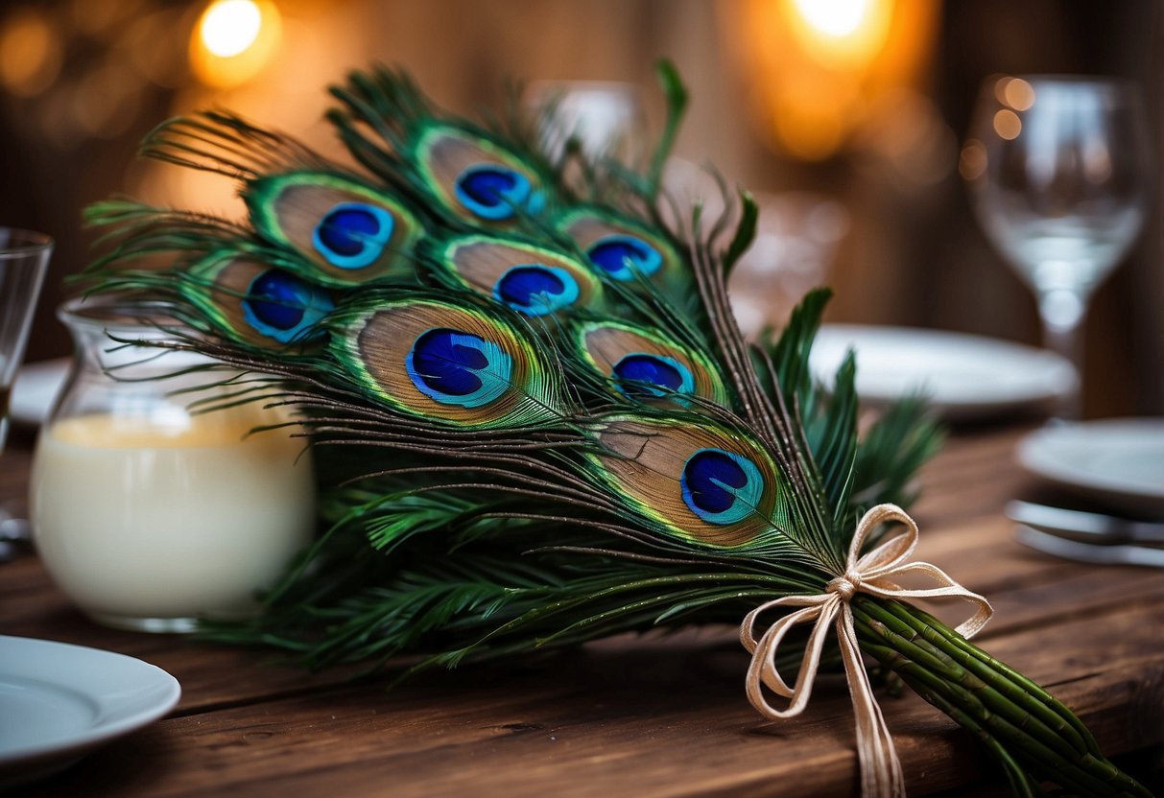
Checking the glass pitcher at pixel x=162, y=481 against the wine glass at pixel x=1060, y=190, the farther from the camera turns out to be the wine glass.
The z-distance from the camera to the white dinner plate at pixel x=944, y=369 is 112.5 cm.
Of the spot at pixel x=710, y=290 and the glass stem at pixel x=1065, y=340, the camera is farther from the glass stem at pixel x=1065, y=340.
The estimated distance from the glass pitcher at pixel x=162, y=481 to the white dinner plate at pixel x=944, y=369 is 56.0 cm.
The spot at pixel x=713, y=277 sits 73.0 cm from the camera.
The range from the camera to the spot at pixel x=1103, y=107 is 95.4 cm.
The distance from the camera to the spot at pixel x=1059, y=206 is 97.2 cm.
